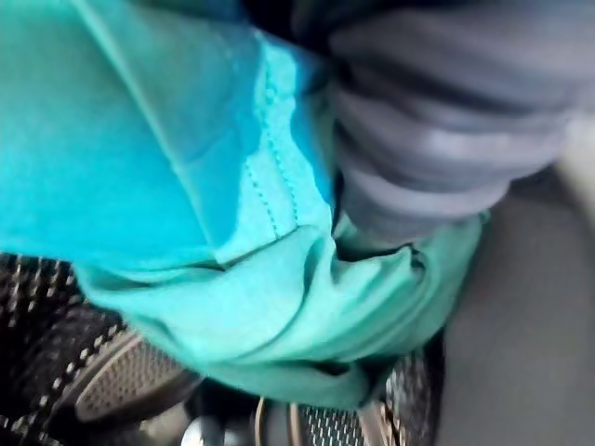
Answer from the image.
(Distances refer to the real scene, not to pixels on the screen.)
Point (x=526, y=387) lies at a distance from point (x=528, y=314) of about 1.6cm.
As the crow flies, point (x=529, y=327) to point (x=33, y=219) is 10.3cm.
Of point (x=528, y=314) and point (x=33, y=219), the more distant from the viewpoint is point (x=528, y=314).
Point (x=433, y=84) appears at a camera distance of 4.4cm.
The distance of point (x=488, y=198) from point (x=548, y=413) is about 4.7cm.
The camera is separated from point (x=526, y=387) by 6.6cm.
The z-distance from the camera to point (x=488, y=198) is 6.0cm.
